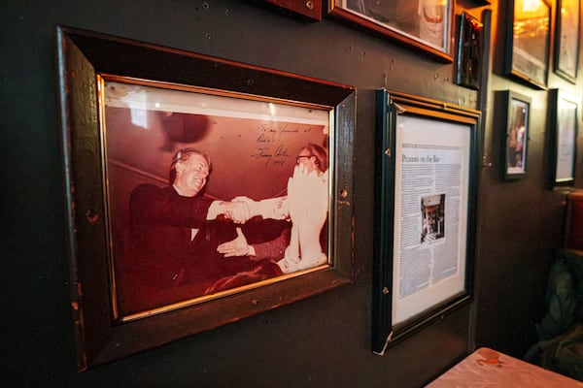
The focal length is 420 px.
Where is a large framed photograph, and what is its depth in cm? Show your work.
Position in the image: (194, 190)
Edge pixels: (72, 272), (352, 88)
Size in the image = √((352 − 72)² + (272 − 88)²) = 335 px
Real size ≈ 33.6 cm
Depth = focal length × real size ÷ size in the image = 420 × 33.6 ÷ 335 = 42.1 cm
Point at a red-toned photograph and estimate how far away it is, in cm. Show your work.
Position in the image: (209, 193)
Edge pixels: (110, 218), (327, 162)
Size in the image = √((327 − 110)² + (218 − 162)²) = 224 px
Real size ≈ 23.3 cm
Depth = focal length × real size ÷ size in the image = 420 × 23.3 ÷ 224 = 43.7 cm
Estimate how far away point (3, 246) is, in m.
0.340
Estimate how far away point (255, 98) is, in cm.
46.1
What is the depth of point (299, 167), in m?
0.513
